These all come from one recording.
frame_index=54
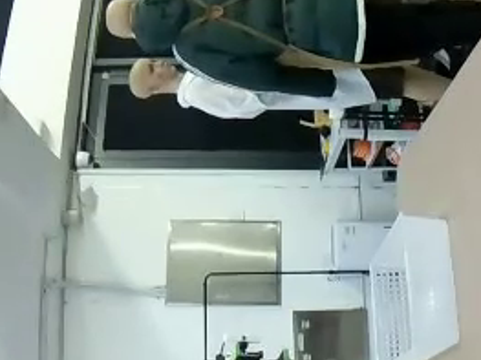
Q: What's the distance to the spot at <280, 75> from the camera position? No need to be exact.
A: about 2.3 m
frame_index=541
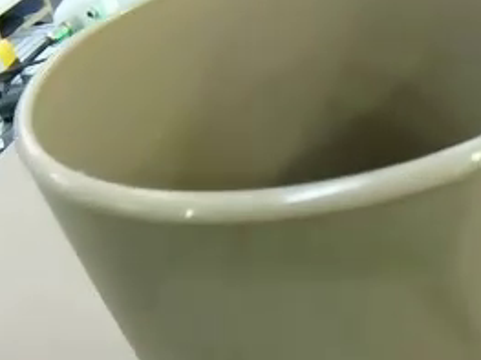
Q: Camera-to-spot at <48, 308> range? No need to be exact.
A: about 0.3 m
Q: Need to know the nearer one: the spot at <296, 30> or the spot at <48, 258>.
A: the spot at <296, 30>
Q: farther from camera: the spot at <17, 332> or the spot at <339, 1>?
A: the spot at <17, 332>
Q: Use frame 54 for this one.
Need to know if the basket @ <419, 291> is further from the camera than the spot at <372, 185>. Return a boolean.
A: false
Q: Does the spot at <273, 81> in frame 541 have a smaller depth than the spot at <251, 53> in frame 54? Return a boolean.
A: true
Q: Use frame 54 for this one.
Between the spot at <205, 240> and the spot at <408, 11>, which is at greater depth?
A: the spot at <205, 240>
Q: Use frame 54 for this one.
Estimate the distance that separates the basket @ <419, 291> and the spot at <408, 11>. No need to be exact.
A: about 1.5 m
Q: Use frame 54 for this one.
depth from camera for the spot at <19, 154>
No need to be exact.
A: about 3.6 m
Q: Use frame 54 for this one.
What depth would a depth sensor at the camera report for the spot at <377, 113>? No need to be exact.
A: about 3.3 m
